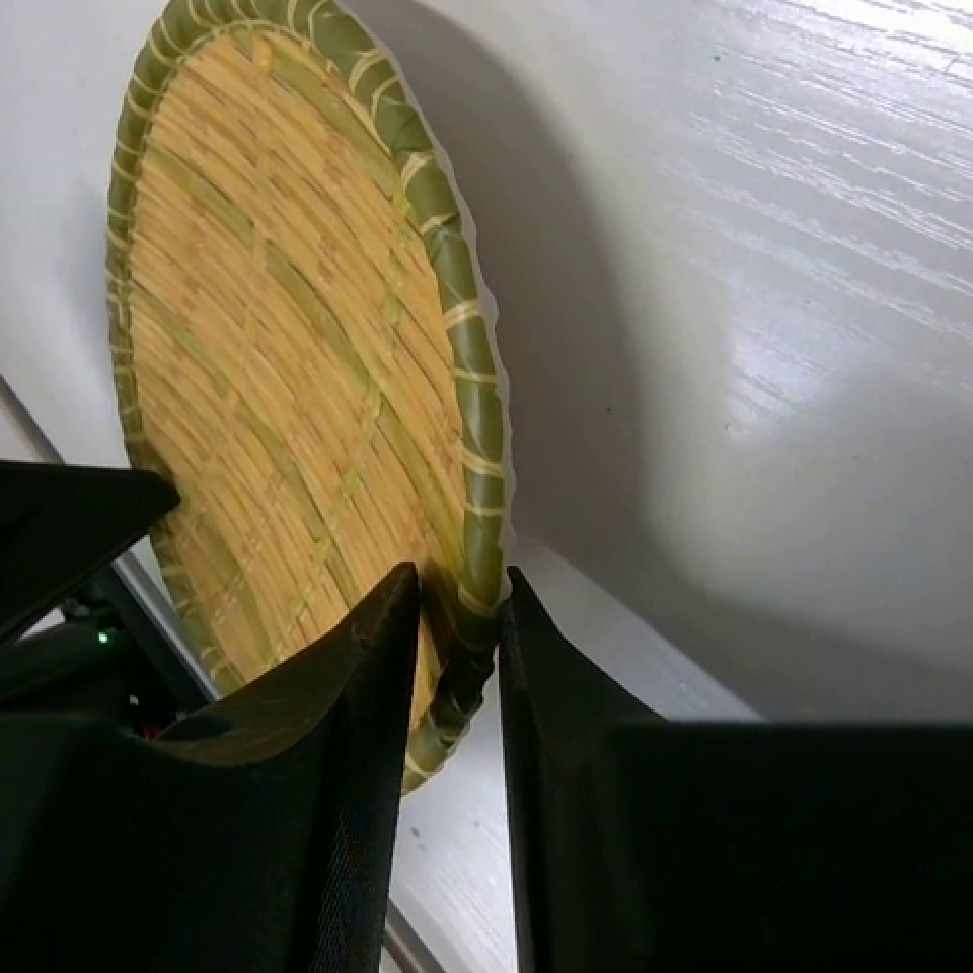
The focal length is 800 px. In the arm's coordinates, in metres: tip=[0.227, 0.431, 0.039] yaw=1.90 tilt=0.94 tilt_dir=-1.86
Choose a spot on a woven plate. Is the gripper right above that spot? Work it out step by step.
Woven plate: at (305, 355)
Where the gripper would land: (534, 549)
Gap right in the picture ≈ -0.052 m
Gap up in the picture ≈ 0.035 m
Picture right, in the arm's axes = (cos(yaw), sin(yaw)) = (cos(1.90), sin(1.90)) = (-0.323, 0.946)
Picture up, in the arm's axes = (-sin(yaw), cos(yaw)) = (-0.946, -0.323)
Move = gap right · picture right + gap up · picture up = -0.052 · (-0.323, 0.946) + 0.035 · (-0.946, -0.323) = (-0.016, -0.060) m
Goal = tip + move = (0.227, 0.431) + (-0.016, -0.060) = (0.211, 0.371) m
Distance to move = √((-0.016)² + (-0.060)²) = 0.062 m
Lined up (within 0.02 m)? 0.062 ≥ 0.02, so no
